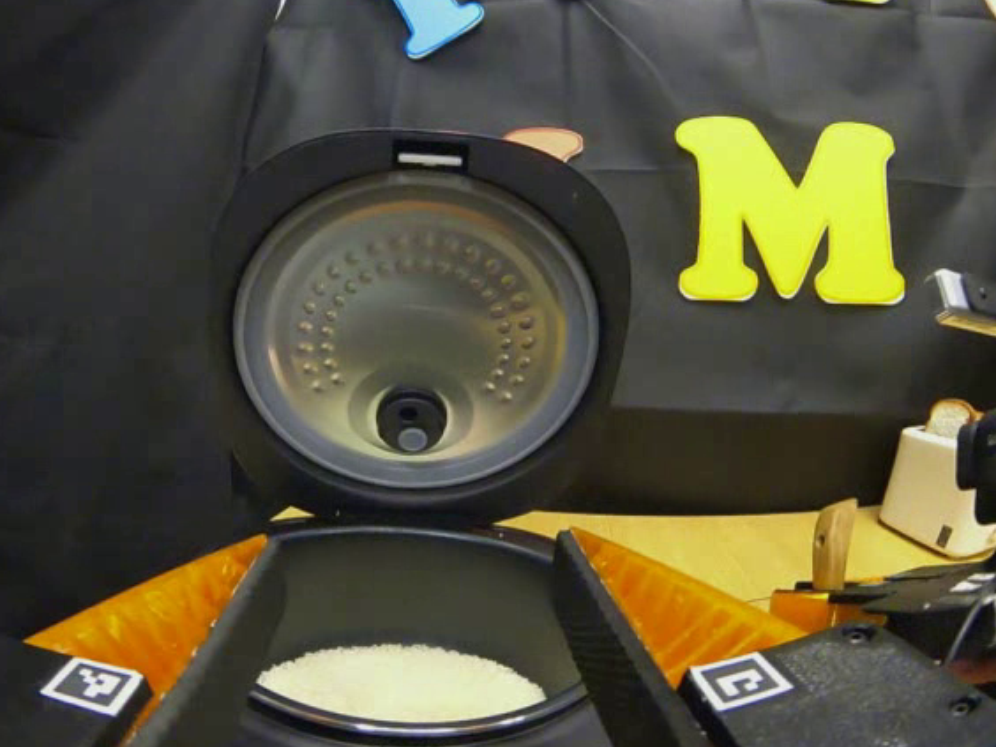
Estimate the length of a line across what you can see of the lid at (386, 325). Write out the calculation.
True size: about 21.9 cm
Edge pixels: (212, 321), (623, 331)
Size in the image = sqrt((623 - 212)^2 + (331 - 321)^2) = 411 px
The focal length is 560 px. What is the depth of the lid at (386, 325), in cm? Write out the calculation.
Distance = focal length * true size / size in the image = 560 * 21.9 / 411 = 29.8 cm
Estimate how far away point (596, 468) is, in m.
0.73
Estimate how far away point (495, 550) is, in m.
0.28
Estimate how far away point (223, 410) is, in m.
0.31
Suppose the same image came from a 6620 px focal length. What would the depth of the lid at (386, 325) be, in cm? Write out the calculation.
Distance = focal length * true size / size in the image = 6620 * 21.9 / 411 = 352.7 cm
